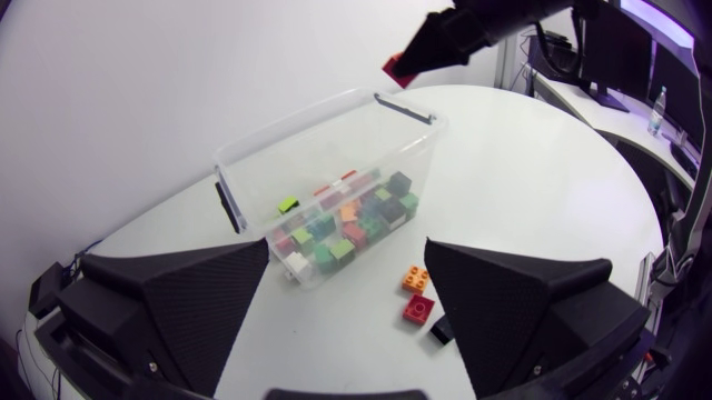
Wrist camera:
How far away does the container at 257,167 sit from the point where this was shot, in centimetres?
Maybe 36.2 centimetres.

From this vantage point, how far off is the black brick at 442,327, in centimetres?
The black brick at 442,327 sits about 24.5 centimetres away.

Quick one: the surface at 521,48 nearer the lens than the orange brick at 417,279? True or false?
False.

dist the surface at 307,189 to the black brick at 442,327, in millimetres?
Estimated: 310 millimetres.

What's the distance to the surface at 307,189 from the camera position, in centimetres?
The surface at 307,189 sits about 44.2 centimetres away.

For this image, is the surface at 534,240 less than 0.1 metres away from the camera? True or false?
False.

